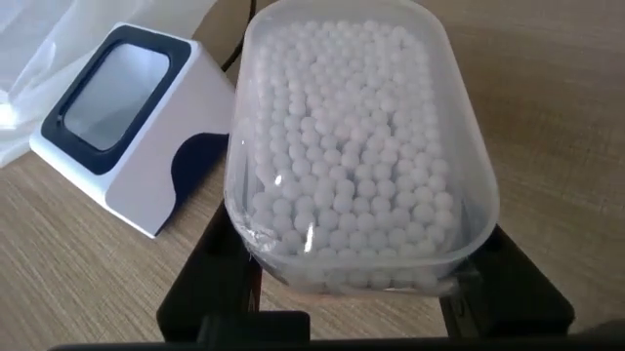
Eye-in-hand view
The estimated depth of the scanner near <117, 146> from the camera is 7 inches.
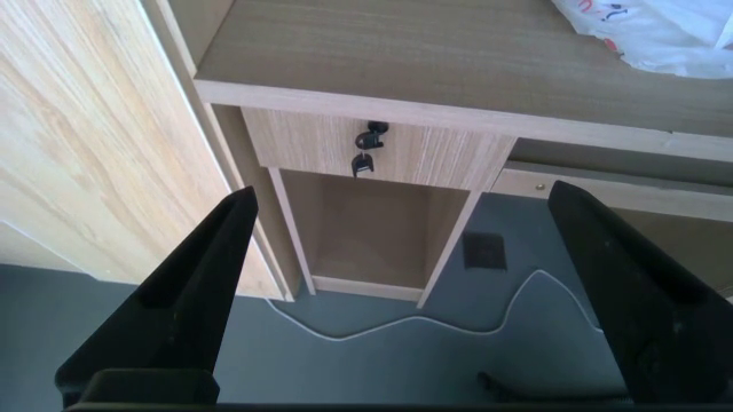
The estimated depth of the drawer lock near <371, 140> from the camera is 15 inches.
